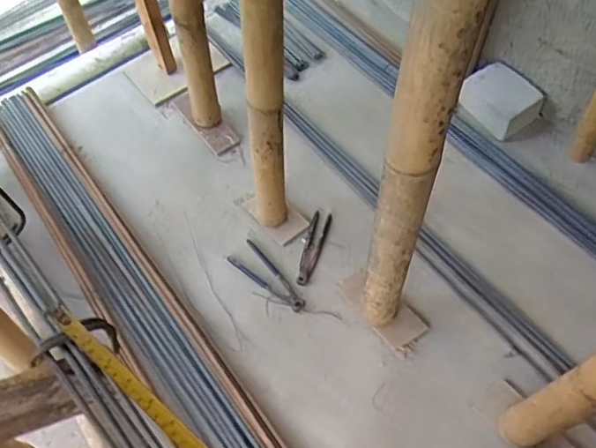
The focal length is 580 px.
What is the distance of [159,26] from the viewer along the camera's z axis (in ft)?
5.668

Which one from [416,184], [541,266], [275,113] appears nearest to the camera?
[416,184]

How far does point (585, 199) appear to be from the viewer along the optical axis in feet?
5.440

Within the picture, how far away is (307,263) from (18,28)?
1.699 metres

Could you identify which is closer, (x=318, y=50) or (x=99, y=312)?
(x=99, y=312)

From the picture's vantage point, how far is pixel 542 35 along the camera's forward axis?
143.0 cm

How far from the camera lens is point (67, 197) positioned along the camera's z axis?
168.2 cm

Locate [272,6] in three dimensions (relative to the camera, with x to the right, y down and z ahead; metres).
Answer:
(-0.043, -0.373, 0.998)

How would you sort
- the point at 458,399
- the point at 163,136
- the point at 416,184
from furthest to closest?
the point at 163,136 > the point at 458,399 > the point at 416,184

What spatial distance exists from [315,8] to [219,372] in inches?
46.47

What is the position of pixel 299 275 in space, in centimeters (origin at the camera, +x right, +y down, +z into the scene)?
(0.3, 13.5, 152.0)

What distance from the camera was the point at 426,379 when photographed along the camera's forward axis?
138.7cm

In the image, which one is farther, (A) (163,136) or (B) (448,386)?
(A) (163,136)

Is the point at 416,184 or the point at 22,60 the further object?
the point at 22,60

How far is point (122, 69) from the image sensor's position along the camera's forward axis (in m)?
1.879

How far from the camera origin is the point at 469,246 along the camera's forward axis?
60.93 inches

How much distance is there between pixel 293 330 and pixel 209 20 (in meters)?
1.083

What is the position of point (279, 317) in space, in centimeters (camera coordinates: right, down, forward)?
(-4.6, 23.6, 147.5)

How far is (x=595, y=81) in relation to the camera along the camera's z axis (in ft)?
4.895

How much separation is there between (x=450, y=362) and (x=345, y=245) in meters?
0.400

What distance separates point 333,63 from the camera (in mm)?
1785

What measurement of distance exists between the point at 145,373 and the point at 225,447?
0.873ft

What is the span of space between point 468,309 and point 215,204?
2.411 ft
